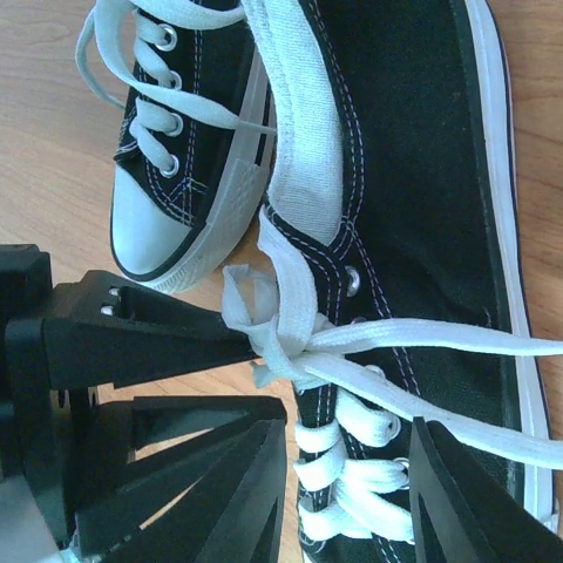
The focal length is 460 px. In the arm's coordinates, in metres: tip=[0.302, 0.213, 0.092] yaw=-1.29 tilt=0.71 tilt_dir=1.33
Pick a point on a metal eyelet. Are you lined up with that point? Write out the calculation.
Metal eyelet: at (170, 35)
Going straight down, the gripper lands at: (419, 400)
Error right in the picture ≈ -0.114 m
Error up in the picture ≈ 0.118 m
Picture right, in the arm's axes = (cos(yaw), sin(yaw)) = (cos(-1.29), sin(-1.29)) = (0.277, -0.961)
Picture up, in the arm's axes = (-sin(yaw), cos(yaw)) = (0.961, 0.277)
Move = error right × picture right + error up × picture up = -0.114 × (0.277, -0.961) + 0.118 × (0.961, 0.277) = (0.082, 0.142) m
Goal = tip + move = (0.302, 0.213) + (0.082, 0.142) = (0.384, 0.355) m
Length of the move = √(0.082² + 0.142²) = 0.164 m
Lined up (within 0.02 m)? 0.164 ≥ 0.02, so no
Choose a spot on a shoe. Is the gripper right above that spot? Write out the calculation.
Shoe: at (431, 263)
Going straight down, the gripper lands at: (419, 400)
Error right in the picture ≈ -0.008 m (measured in the arm's xy plane; from this camera angle, the point appears right of the landing spot)
Error up in the picture ≈ 0.034 m
Picture right, in the arm's axes = (cos(yaw), sin(yaw)) = (cos(-1.29), sin(-1.29)) = (0.277, -0.961)
Picture up, in the arm's axes = (-sin(yaw), cos(yaw)) = (0.961, 0.277)
Move = error right × picture right + error up × picture up = -0.008 × (0.277, -0.961) + 0.034 × (0.961, 0.277) = (0.030, 0.017) m
Goal = tip + move = (0.302, 0.213) + (0.030, 0.017) = (0.332, 0.230) m
Length of the move = √(0.030² + 0.017²) = 0.034 m
Lined up (within 0.02 m)? 0.034 ≥ 0.02, so no
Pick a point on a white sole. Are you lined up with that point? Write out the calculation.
White sole: at (243, 182)
Going straight down, the gripper lands at: (419, 400)
Error right in the picture ≈ -0.102 m
Error up in the picture ≈ 0.063 m
Picture right, in the arm's axes = (cos(yaw), sin(yaw)) = (cos(-1.29), sin(-1.29)) = (0.277, -0.961)
Picture up, in the arm's axes = (-sin(yaw), cos(yaw)) = (0.961, 0.277)
Move = error right × picture right + error up × picture up = -0.102 × (0.277, -0.961) + 0.063 × (0.961, 0.277) = (0.032, 0.115) m
Goal = tip + move = (0.302, 0.213) + (0.032, 0.115) = (0.334, 0.328) m
Length of the move = √(0.032² + 0.115²) = 0.119 m
Lined up (within 0.02 m)? 0.119 ≥ 0.02, so no
